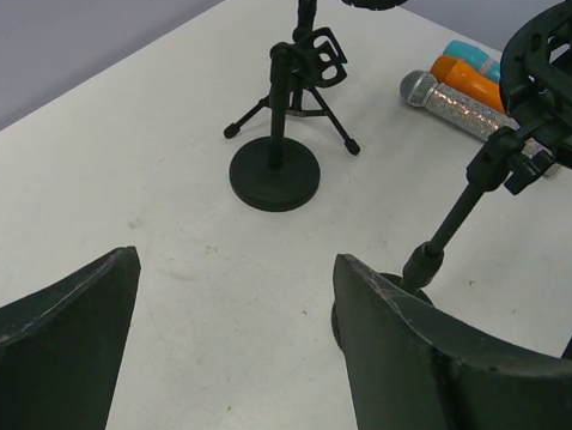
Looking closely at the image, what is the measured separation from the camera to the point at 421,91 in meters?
0.664

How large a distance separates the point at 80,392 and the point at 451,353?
78 millimetres

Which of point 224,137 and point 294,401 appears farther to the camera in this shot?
point 224,137

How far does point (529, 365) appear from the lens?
67 mm

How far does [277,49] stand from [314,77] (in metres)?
0.045

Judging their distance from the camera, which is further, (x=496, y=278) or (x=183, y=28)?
(x=183, y=28)

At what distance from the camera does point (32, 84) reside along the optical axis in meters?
0.629

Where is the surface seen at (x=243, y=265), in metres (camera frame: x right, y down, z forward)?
(-0.049, 0.056, 0.529)

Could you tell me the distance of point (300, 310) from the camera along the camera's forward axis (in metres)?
0.504

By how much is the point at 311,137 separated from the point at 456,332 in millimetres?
578

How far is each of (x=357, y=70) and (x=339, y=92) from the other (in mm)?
64

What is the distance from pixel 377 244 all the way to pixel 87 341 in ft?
1.568

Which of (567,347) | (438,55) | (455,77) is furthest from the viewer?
(438,55)

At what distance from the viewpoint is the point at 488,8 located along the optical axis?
0.798 meters

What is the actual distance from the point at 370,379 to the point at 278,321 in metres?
0.396

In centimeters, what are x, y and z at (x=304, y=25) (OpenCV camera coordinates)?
(2.0, -21.4, 53.1)

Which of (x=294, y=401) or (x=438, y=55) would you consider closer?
(x=294, y=401)

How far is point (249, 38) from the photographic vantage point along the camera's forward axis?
770mm

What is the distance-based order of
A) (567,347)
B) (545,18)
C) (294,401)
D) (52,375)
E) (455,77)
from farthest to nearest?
(455,77), (567,347), (294,401), (545,18), (52,375)

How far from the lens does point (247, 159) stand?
597 millimetres

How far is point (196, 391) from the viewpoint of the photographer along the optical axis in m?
0.447

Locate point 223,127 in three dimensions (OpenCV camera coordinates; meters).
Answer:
(-0.088, -0.122, 0.650)

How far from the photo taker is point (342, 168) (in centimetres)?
62.2
